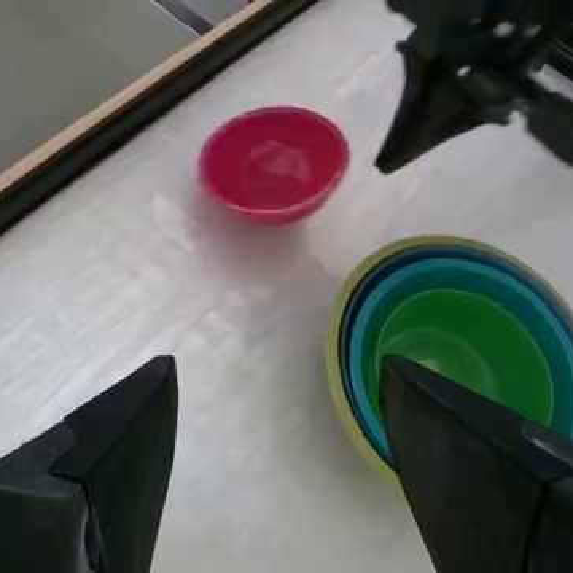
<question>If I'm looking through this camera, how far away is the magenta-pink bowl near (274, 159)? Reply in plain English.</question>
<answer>44.0 centimeters from the camera.</answer>
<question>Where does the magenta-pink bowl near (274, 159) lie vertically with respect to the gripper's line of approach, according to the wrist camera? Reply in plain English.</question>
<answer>1.0 centimeters up relative to the gripper axis.</answer>
